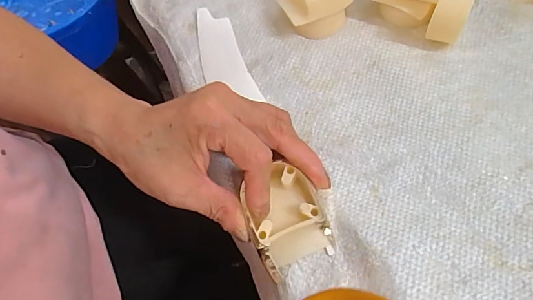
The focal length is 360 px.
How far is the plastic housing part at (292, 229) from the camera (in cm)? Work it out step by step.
Endpoints: (279, 160), (329, 255)
Actual span ≈ 6.7 cm
Span in the image = √((329 - 279)² + (255 - 160)²) = 107 px
Distance = focal length · actual span / span in the image = 360 · 6.7 / 107 = 22.5 cm
